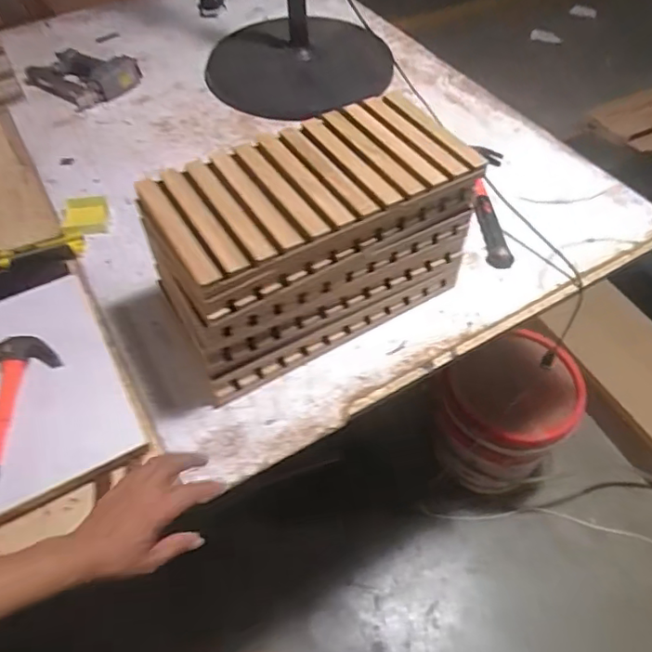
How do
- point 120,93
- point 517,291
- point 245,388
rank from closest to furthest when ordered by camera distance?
point 245,388
point 517,291
point 120,93

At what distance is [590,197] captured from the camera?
0.891 metres

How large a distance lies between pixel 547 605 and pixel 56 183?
130.5cm

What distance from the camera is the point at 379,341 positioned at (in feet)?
2.390

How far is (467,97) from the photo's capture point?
1.044 metres

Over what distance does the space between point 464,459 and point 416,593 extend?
0.325 metres

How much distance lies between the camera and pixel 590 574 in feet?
4.161

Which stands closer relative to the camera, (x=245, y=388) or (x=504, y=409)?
(x=245, y=388)

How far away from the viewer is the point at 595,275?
0.801 meters

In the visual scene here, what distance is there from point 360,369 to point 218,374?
0.176 meters

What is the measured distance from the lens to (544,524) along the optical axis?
1332 mm

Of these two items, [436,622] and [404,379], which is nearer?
[404,379]

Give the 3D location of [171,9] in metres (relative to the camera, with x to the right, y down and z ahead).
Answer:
(-0.327, -0.669, 1.191)

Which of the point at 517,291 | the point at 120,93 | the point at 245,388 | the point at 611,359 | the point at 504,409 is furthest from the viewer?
the point at 611,359

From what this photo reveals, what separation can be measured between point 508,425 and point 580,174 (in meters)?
0.512

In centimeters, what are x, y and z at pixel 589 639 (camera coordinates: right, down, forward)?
(56.8, 67.6, 121.3)

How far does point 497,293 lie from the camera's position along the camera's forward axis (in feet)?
2.535

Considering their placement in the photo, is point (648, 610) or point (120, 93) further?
point (648, 610)

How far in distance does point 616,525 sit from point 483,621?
17.03 inches

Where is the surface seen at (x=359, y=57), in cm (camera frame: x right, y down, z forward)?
(6.2, -48.9, 102.3)

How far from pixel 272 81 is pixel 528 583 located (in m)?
1.207

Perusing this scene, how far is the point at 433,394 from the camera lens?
1152mm

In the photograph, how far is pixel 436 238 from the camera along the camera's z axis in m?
0.689
